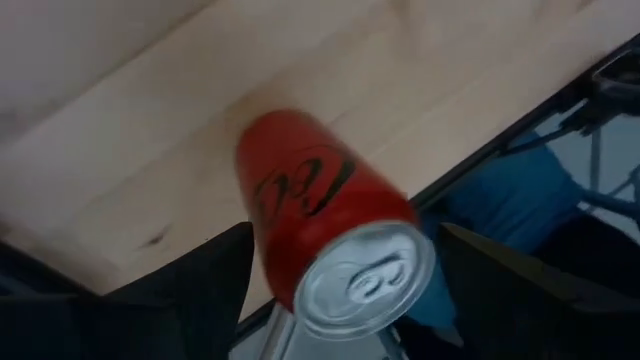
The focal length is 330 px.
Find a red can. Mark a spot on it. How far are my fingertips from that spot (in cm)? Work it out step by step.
Where the fingertips would meet: at (352, 239), depth ≈ 11.0 cm
Red can: at (320, 220), depth ≈ 12.2 cm
Ahead = object depth - fingertip depth = 12.2 - 11.0 = 1.2 cm
Right of the fingertips ≈ -1.1 cm
Down from the fingertips ≈ -0.5 cm
Total distance = √(ahead² + right² + down²) = √(1.2² + (-1.1)² + (-0.5)²) = 1.7 cm
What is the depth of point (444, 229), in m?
0.10
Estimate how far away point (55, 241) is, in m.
0.21
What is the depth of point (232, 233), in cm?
9.2
